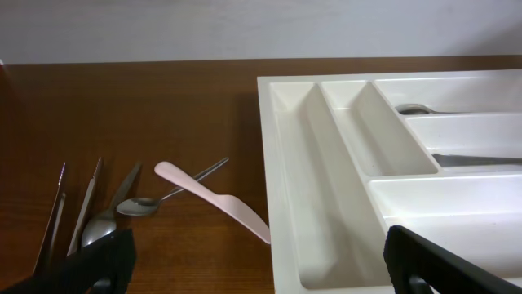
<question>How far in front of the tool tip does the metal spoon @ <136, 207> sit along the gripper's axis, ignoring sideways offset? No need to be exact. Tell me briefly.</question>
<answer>Approximately 152 mm.</answer>
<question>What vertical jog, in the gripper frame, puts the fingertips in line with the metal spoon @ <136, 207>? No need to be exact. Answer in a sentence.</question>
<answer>Go 107 mm down.</answer>
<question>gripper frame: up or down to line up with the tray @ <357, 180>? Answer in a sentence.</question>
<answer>Move the gripper down.</answer>
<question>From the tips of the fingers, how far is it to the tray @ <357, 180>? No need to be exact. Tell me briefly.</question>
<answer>Looks like 190 mm.</answer>
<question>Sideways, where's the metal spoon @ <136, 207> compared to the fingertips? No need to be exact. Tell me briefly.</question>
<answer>Maybe 132 mm left.</answer>
